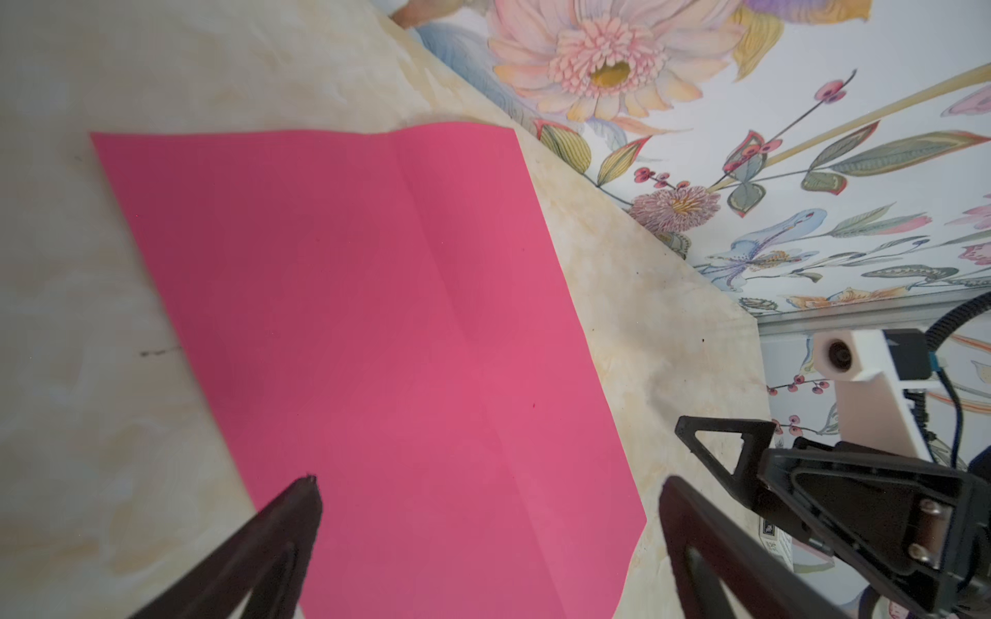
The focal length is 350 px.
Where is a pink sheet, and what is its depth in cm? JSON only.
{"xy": [352, 263], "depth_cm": 15.1}
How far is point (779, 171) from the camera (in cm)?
28.4
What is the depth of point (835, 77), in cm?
20.6
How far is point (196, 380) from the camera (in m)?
0.111
